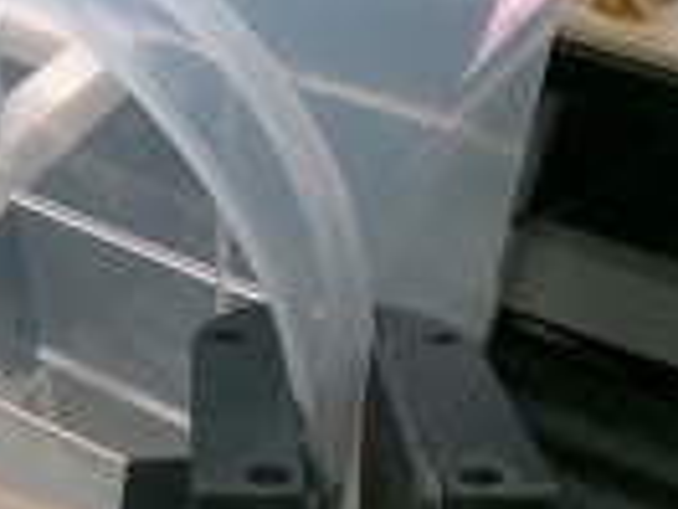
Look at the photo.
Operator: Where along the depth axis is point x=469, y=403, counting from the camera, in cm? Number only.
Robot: 9.1
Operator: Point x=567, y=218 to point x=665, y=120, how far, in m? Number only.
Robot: 0.805
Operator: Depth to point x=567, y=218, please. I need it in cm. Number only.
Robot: 176.5
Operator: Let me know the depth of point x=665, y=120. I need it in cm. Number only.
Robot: 96.6
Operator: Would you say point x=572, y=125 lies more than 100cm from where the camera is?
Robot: Yep.
